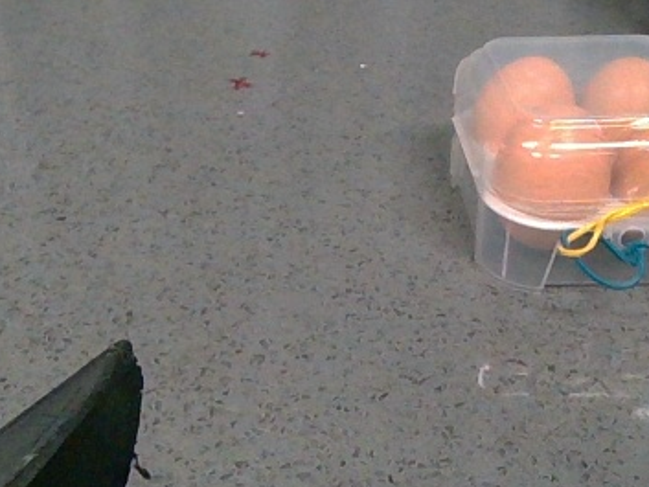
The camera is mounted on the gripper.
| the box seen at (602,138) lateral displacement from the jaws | 3 inches right |
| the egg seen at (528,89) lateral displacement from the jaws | 2 inches right |
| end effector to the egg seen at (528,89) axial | 8 inches |
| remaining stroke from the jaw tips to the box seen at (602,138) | 6 inches |
